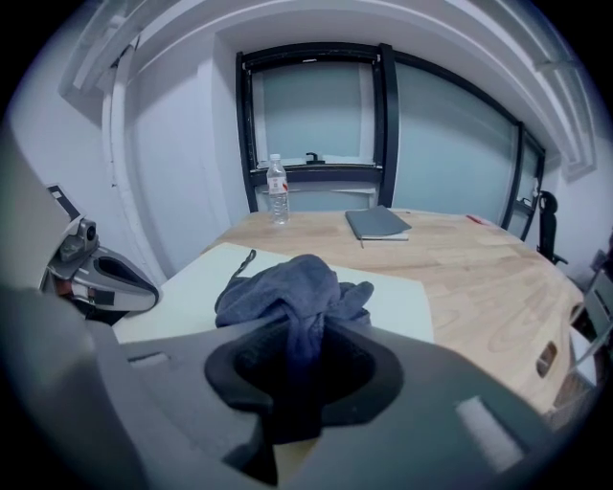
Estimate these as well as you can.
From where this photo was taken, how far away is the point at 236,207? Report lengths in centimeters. The point at 236,207 sits about 80.3 cm away.
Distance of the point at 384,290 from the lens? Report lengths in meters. Roughly 0.139 m from the viewpoint.
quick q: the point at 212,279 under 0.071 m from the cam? No.
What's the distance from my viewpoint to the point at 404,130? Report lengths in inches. Maybe 27.3 in.
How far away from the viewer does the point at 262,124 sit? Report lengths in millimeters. Estimated at 773 mm.
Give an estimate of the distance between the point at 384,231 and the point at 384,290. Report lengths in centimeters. roughly 27.6 cm
